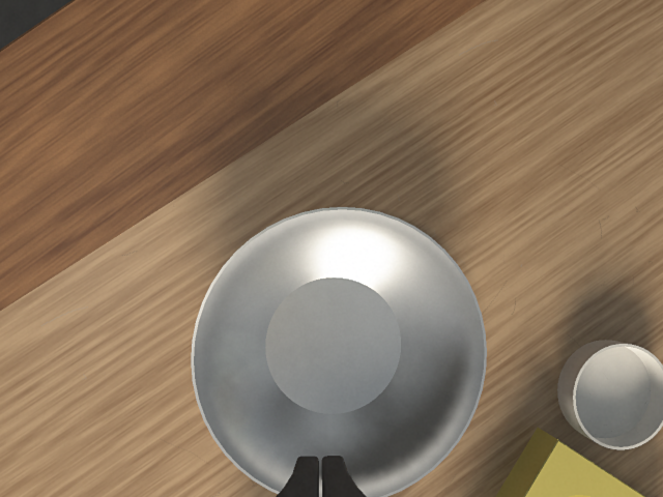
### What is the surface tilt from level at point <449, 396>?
47 deg

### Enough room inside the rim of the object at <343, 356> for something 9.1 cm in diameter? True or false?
True

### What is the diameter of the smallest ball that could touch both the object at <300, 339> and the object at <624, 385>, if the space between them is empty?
6.0 cm

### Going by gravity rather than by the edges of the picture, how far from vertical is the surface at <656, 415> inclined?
1 deg

